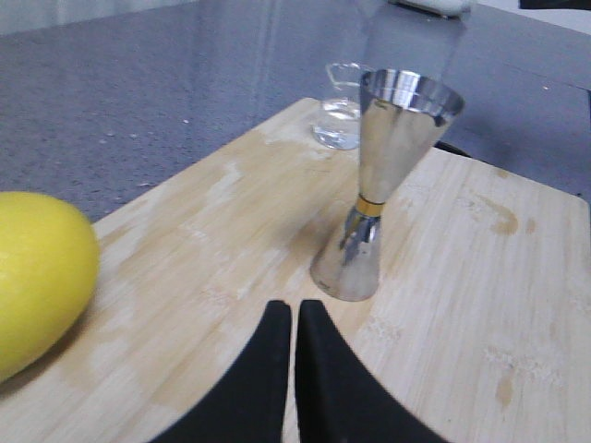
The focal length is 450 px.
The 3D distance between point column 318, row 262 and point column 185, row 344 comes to 86 mm.
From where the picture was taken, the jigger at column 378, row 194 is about 222 mm away.
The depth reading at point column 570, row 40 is 1077 mm.
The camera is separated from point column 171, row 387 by 190 mm.
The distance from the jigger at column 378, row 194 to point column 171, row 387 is 126 mm.
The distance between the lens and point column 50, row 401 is 177 mm.
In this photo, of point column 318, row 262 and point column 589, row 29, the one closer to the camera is point column 318, row 262.
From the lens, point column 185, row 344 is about 208 mm away.
